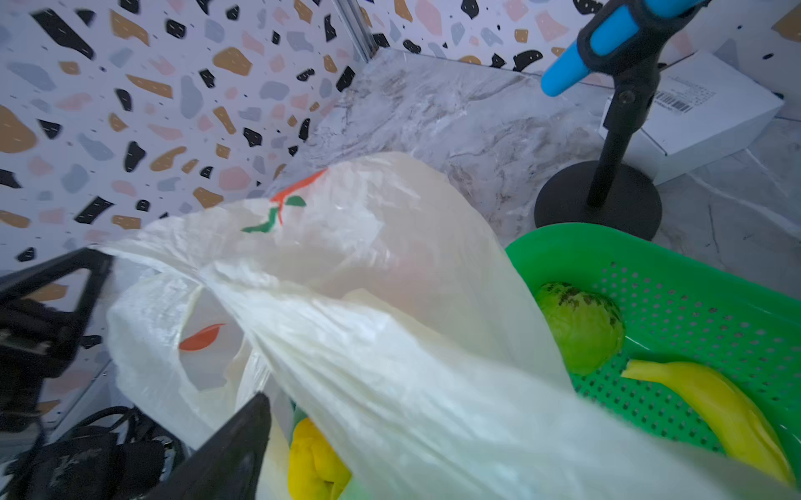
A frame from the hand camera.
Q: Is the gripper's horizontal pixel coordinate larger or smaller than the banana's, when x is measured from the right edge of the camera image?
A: Larger.
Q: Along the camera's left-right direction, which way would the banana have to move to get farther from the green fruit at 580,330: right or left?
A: Right.
